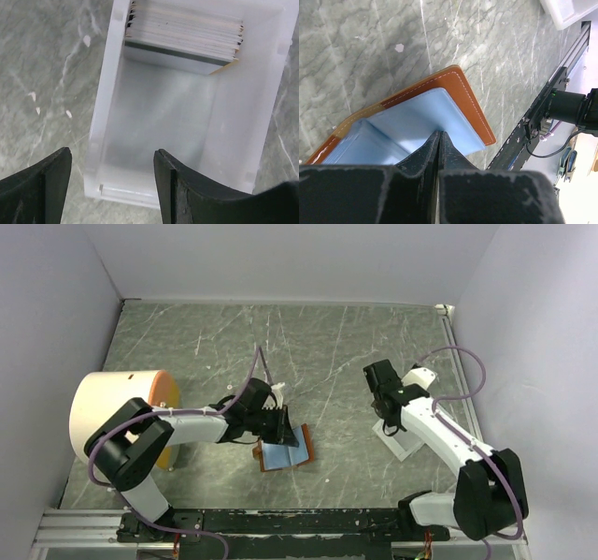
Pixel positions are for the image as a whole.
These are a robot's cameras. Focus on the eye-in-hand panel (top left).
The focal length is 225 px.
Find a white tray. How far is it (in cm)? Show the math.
Position in the image: (106, 105)
Edge pixels: (100, 79), (272, 110)
Apparent size = sqrt((272 - 100)^2 + (110 - 79)^2) = 175 px
Real size: about 12.5 cm
Depth = focal length * real size / apparent size = 225 * 12.5 / 175 = 16.1 cm
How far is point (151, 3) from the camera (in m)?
0.170
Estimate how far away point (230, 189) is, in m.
0.078
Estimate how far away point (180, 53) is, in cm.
18.1
